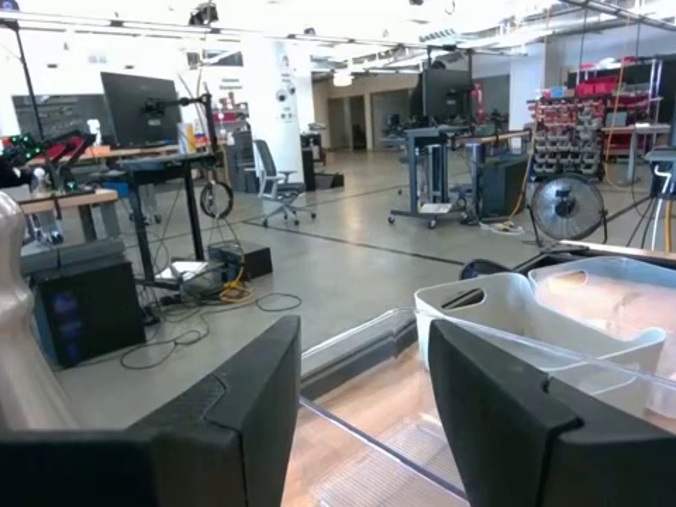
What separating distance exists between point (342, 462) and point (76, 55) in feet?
16.927

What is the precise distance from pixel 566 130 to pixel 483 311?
4050mm

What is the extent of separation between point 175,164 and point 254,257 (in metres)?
1.011

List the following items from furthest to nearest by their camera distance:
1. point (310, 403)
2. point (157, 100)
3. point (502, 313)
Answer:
point (157, 100), point (502, 313), point (310, 403)

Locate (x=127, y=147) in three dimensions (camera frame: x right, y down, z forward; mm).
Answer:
(-1390, -700, 2959)

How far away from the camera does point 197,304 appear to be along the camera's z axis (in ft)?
10.804

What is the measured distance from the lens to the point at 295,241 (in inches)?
187.32

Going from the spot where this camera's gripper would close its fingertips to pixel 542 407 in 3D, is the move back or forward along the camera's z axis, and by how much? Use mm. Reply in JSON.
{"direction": "back", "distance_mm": 44}

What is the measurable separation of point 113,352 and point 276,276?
144.0 centimetres

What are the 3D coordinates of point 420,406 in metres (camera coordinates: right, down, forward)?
(0.073, 0.137, 0.408)

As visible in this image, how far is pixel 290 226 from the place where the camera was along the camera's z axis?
5351 mm

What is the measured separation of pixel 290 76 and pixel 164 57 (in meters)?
1.479

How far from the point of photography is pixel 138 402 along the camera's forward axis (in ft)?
6.882

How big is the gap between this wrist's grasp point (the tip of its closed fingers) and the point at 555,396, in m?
0.048

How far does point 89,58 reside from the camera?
440.0cm

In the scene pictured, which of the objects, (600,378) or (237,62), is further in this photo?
(237,62)

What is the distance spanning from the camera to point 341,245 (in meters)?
4.451

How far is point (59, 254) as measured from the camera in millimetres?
2671

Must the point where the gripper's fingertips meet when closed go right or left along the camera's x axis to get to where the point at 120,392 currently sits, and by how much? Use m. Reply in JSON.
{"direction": "left", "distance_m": 1.079}

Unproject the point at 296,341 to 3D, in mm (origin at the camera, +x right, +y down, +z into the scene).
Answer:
(-9, 19, 96)

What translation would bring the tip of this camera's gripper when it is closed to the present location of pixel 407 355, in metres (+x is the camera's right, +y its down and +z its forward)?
(0.069, 0.091, 0.387)

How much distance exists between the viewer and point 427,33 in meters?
5.399

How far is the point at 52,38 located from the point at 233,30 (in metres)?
1.784

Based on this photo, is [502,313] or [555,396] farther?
[502,313]

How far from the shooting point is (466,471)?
85mm

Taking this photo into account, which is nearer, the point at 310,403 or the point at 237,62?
the point at 310,403

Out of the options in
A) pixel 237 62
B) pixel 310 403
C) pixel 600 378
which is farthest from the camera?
pixel 237 62
